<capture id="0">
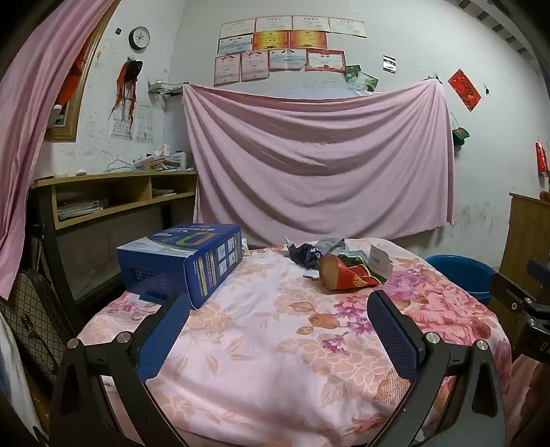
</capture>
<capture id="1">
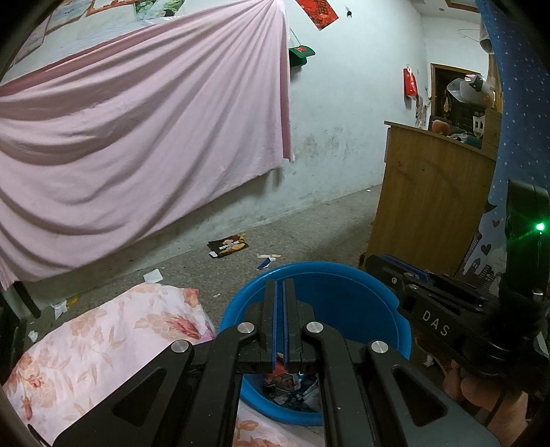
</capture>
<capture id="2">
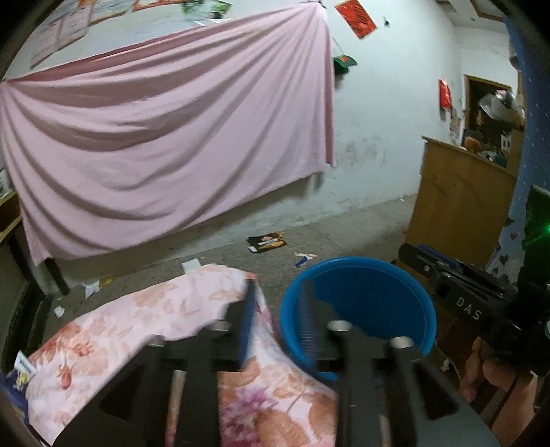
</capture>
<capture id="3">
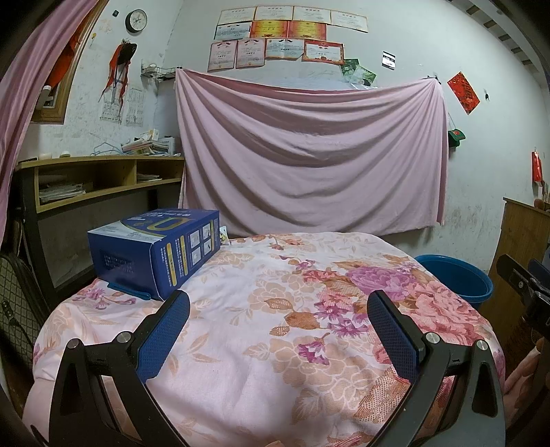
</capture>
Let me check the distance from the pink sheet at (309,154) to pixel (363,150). around 34.7 cm
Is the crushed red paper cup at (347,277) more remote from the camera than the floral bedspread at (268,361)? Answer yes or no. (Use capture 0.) yes
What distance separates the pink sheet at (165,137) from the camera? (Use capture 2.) around 77.2 cm
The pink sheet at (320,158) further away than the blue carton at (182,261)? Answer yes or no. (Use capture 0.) yes
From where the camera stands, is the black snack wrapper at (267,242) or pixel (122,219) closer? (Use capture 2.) pixel (122,219)
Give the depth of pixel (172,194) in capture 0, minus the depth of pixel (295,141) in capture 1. -17.1 cm
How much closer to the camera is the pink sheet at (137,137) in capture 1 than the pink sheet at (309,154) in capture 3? 49.2 cm
